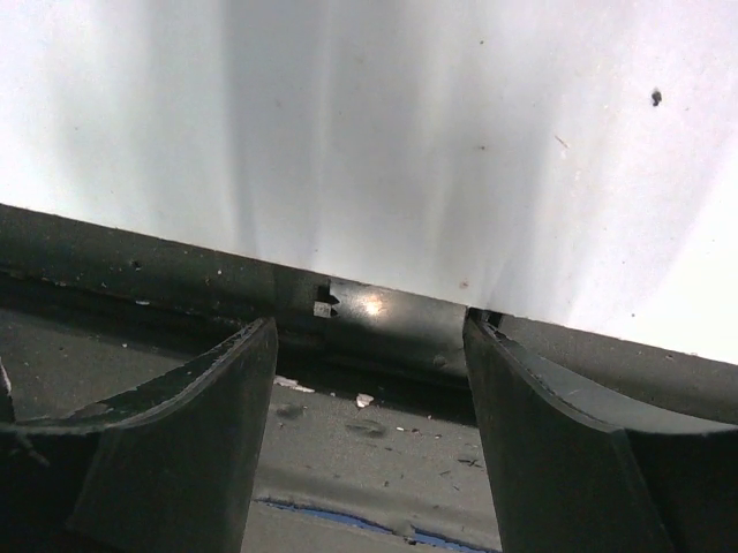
| pixel (386, 248) distance from viewpoint | 0.125 meters. |
| pixel (386, 248) ↔ pixel (356, 448) distance | 0.076 meters. |
| depth of pixel (700, 198) | 0.108 meters. |
| closer one (pixel (338, 436), pixel (646, 279)) | Pixel (646, 279). |
| camera range to pixel (384, 48) | 0.103 meters. |
| pixel (356, 448) rearward offset from pixel (126, 32) | 0.050 meters. |
| Euclidean distance pixel (384, 48) to pixel (700, 198) | 0.084 meters. |
| pixel (126, 32) / pixel (338, 436) distance | 0.133 meters. |
